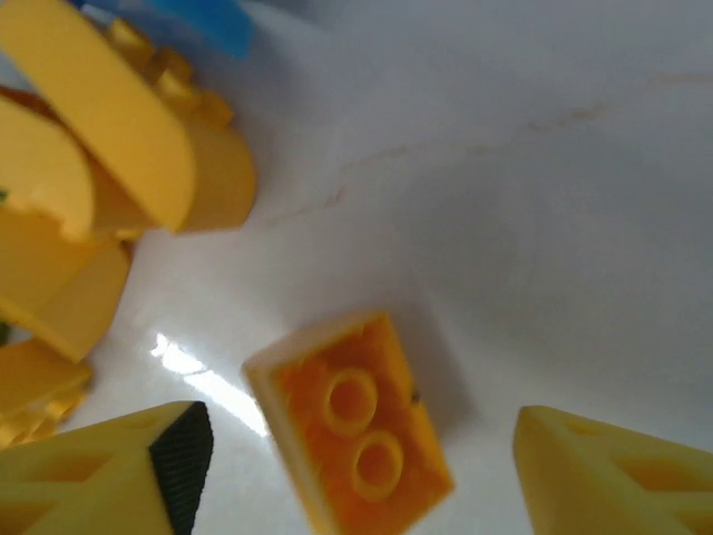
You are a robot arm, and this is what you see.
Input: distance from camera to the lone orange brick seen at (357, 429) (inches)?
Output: Roughly 3.8 inches.
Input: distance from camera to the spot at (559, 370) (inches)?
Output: Roughly 4.4 inches.
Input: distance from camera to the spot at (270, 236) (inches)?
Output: Roughly 4.8 inches.
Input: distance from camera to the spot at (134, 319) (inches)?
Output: Roughly 5.2 inches.
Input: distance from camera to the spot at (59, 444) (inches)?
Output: Roughly 2.8 inches.
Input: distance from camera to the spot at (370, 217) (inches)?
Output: Roughly 4.6 inches.
